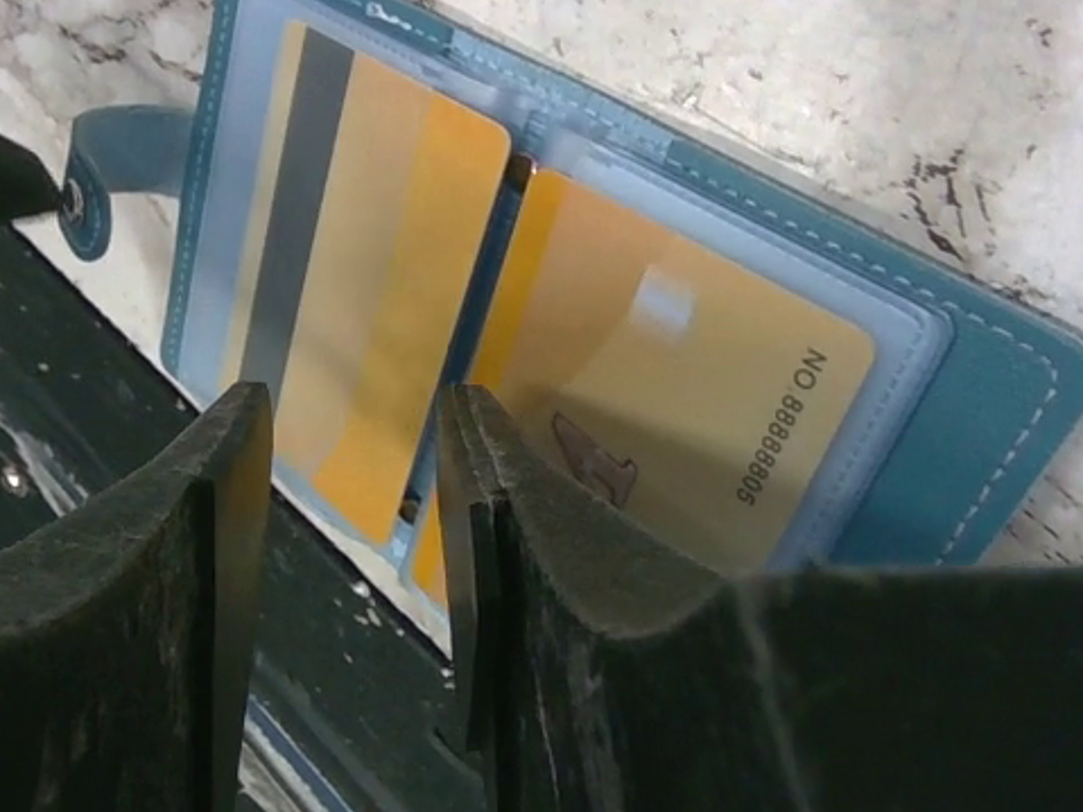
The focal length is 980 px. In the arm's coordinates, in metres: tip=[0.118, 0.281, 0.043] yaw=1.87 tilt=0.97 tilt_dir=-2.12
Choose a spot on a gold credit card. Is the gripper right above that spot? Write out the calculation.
Gold credit card: at (383, 161)
Spot straight below the gripper: (450, 371)
Offset right in the picture ≈ -0.015 m
Offset up in the picture ≈ 0.034 m
Picture right, in the arm's axes = (cos(yaw), sin(yaw)) = (cos(1.87), sin(1.87)) = (-0.295, 0.956)
Picture up, in the arm's axes = (-sin(yaw), cos(yaw)) = (-0.956, -0.295)
Move = offset right × picture right + offset up × picture up = -0.015 × (-0.295, 0.956) + 0.034 × (-0.956, -0.295) = (-0.028, -0.024) m
Goal = tip + move = (0.118, 0.281) + (-0.028, -0.024) = (0.090, 0.257) m
Distance to move = √((-0.028)² + (-0.024)²) = 0.037 m
Lined up (within 0.02 m)? 0.037 ≥ 0.02, so no
